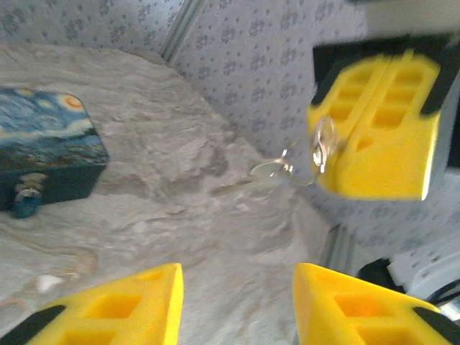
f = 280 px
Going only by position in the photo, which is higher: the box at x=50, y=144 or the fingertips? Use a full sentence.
The box at x=50, y=144 is higher in the photo.
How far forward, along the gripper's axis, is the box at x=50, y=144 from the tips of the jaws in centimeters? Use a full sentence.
Projected onto the approach axis, the distance from the fingertips to the box comes to 23.1 cm.
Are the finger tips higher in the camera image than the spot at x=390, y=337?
Yes.
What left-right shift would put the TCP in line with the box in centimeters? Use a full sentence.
To line the gripper up with the box, it needs to move 21.0 cm to the left.
